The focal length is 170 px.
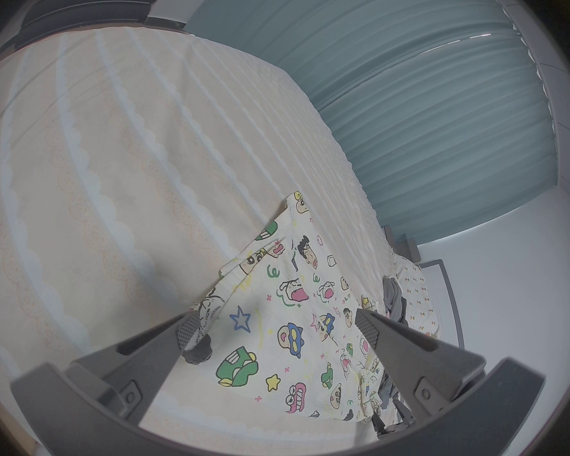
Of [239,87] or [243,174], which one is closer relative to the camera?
[243,174]

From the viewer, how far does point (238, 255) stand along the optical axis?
0.182 m

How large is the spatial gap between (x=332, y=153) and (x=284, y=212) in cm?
65.6

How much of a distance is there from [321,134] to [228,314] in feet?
2.764

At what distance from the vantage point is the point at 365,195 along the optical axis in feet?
3.671

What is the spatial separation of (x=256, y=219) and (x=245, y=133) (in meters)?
0.172

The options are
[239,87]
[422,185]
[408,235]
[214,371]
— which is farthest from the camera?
[408,235]

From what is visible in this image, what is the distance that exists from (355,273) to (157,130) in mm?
533

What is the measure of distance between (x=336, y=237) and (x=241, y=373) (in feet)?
1.223

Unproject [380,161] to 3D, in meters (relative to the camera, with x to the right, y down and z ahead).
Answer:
(0.801, -0.555, 1.233)

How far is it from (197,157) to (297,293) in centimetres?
21.5

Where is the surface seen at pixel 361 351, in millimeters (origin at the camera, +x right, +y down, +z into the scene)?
(192, 299, 328)

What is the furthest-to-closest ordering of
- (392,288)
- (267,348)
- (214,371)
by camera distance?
(392,288) > (267,348) > (214,371)

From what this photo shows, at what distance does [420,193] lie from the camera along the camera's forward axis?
4.144 feet

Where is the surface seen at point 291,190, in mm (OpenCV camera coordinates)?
(13, -75, 328)

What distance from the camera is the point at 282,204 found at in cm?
28.7

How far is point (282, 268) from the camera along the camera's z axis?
202mm

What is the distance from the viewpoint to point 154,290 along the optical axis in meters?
0.109

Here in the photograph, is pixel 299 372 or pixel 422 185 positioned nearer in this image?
pixel 299 372

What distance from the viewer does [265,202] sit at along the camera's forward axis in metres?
0.254

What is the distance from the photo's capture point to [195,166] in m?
0.177

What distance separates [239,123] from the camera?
27.6 centimetres

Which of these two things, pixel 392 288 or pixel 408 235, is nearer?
pixel 392 288
